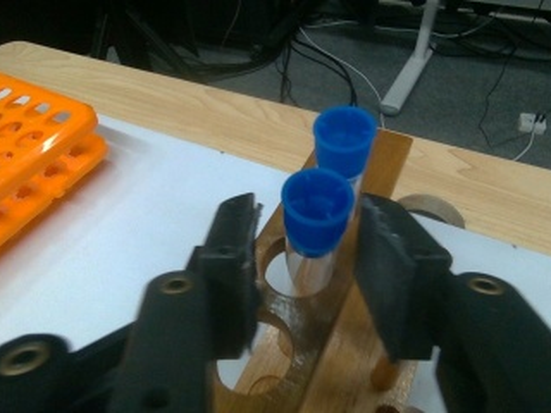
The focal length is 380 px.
the blue cap near [317, 195] width (cm) = 1.2
far object the blue cap near [317, 195] vs the orange rack near [2, 141] = orange rack
